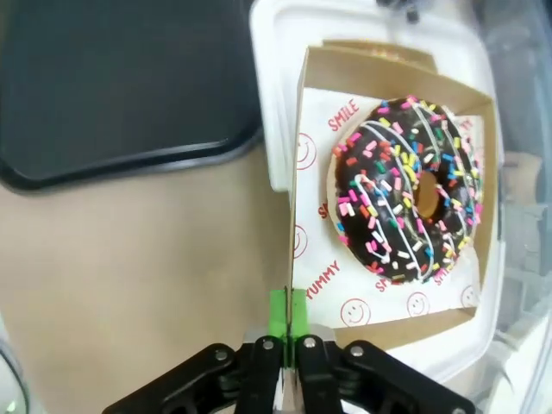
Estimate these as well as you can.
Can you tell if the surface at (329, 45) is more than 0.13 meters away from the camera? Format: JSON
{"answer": true}
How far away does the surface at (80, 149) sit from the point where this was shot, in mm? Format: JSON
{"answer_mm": 220}
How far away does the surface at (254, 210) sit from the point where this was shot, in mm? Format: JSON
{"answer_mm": 264}
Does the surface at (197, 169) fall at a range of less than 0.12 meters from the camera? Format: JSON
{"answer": false}
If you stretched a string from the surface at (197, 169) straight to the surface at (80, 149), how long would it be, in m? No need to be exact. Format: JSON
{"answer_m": 0.10}
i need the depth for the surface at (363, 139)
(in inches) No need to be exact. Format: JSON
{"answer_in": 5}
